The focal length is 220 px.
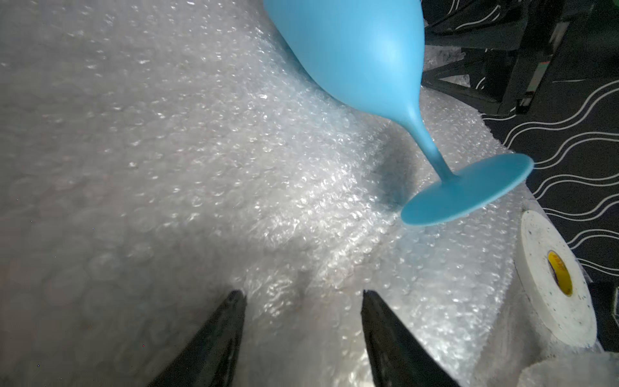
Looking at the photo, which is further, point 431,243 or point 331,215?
point 431,243

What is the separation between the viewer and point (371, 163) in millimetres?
163

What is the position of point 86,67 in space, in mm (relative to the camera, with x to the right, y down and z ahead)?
(-101, -51, 100)

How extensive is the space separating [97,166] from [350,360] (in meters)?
0.143

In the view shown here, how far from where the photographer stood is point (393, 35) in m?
0.117

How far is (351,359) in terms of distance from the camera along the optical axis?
0.110 metres

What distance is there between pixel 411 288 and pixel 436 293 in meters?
0.025

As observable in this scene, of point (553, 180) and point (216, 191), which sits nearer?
point (216, 191)

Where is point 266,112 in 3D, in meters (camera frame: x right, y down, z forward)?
(-0.025, -0.043, 0.135)

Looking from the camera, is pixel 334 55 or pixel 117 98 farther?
pixel 334 55

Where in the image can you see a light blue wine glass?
[361,57]

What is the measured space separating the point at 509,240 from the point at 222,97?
0.933ft

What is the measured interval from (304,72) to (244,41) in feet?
0.148

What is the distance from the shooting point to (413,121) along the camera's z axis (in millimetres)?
137

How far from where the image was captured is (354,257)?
5.13 inches

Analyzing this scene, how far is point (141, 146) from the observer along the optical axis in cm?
9.9

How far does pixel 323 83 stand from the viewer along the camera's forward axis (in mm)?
142

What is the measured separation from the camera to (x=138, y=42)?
4.50 inches
